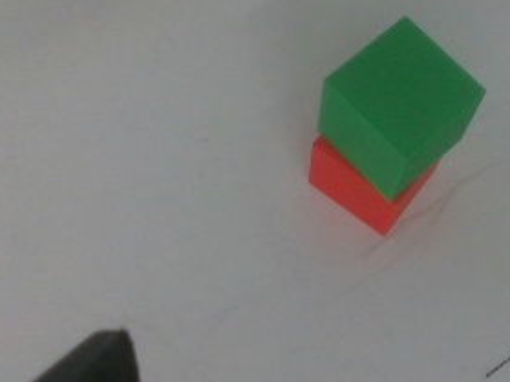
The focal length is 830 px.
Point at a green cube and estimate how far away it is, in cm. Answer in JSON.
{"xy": [399, 95], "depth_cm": 34.3}
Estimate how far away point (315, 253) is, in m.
0.43
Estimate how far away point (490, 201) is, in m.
0.45
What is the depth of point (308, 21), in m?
0.49
